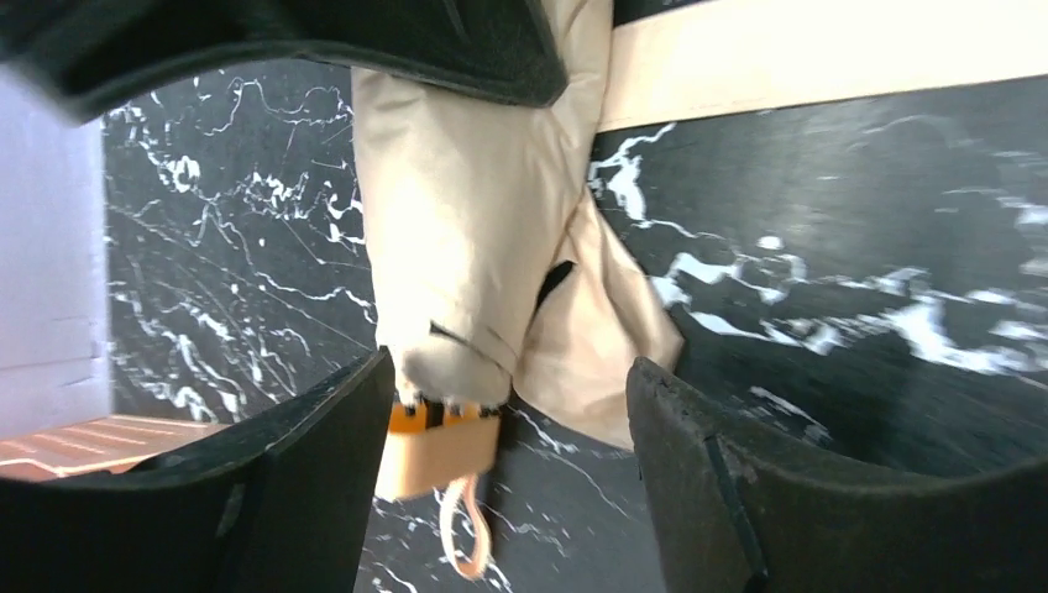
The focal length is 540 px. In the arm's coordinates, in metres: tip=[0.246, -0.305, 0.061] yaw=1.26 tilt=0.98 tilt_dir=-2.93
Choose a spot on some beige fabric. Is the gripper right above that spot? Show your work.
Beige fabric: at (726, 56)
Going straight down, the gripper lands at: (563, 349)
Offset right in the image ≈ 0.047 m
Offset up in the image ≈ 0.085 m
Image right, in the arm's axes = (cos(yaw), sin(yaw)) = (cos(1.26), sin(1.26)) = (0.306, 0.952)
Image up, in the arm's axes = (-sin(yaw), cos(yaw)) = (-0.952, 0.306)
Move = offset right · image right + offset up · image up = 0.047 · (0.306, 0.952) + 0.085 · (-0.952, 0.306) = (-0.067, 0.071) m
Target = tip + move = (0.246, -0.305) + (-0.067, 0.071) = (0.179, -0.234) m
Distance to move = √((-0.067)² + 0.071²) = 0.098 m
Lined up (within 0.02 m)? 0.098 ≥ 0.02, so no
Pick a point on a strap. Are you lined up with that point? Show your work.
Strap: at (478, 561)
Going straight down, the gripper lands at: (563, 349)
Offset right in the image ≈ -0.050 m
Offset up in the image ≈ -0.097 m
Image right, in the arm's axes = (cos(yaw), sin(yaw)) = (cos(1.26), sin(1.26)) = (0.306, 0.952)
Image up, in the arm's axes = (-sin(yaw), cos(yaw)) = (-0.952, 0.306)
Move = offset right · image right + offset up · image up = -0.050 · (0.306, 0.952) + (-0.097) · (-0.952, 0.306) = (0.077, -0.077) m
Target = tip + move = (0.246, -0.305) + (0.077, -0.077) = (0.323, -0.382) m
Distance to move = √(0.077² + (-0.077)²) = 0.109 m
Lined up (within 0.02 m)? 0.109 ≥ 0.02, so no
